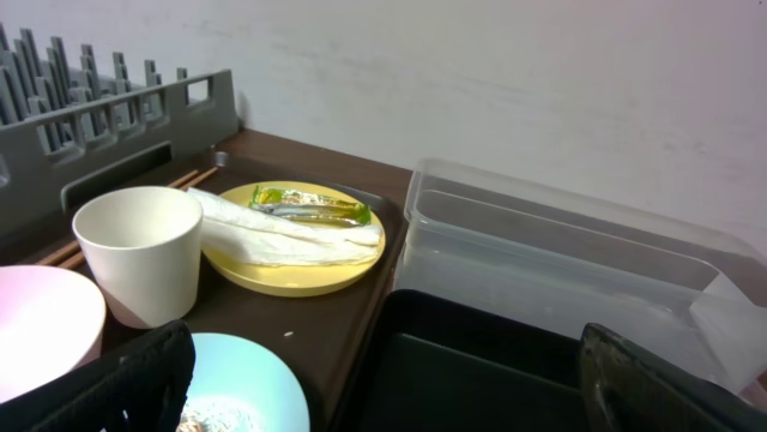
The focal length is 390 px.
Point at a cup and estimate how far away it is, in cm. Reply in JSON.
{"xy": [137, 227], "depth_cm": 28.6}
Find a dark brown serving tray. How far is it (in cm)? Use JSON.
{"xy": [326, 319], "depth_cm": 31.8}
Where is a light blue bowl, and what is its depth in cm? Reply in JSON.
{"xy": [243, 373], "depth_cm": 23.8}
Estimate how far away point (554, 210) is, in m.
0.39
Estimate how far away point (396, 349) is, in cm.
30.5
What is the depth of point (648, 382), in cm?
7.0
